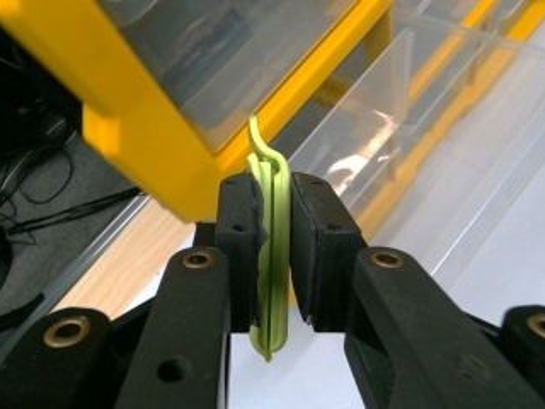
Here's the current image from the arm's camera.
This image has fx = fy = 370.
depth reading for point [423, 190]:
35 cm
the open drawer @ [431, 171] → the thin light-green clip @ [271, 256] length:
30 cm
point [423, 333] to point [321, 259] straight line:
3 cm
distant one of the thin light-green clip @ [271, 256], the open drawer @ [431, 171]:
the open drawer
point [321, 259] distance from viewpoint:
8 cm
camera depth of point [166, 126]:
11 cm
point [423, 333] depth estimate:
6 cm
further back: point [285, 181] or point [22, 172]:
point [22, 172]
